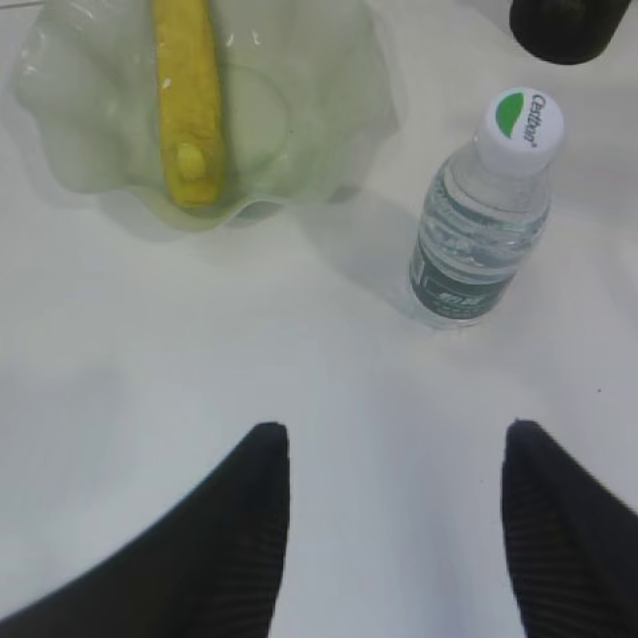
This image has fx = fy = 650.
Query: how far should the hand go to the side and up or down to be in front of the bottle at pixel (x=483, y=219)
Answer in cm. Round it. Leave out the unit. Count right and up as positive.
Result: [4, 0]
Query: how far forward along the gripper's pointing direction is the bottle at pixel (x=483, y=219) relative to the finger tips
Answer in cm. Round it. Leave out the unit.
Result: 18
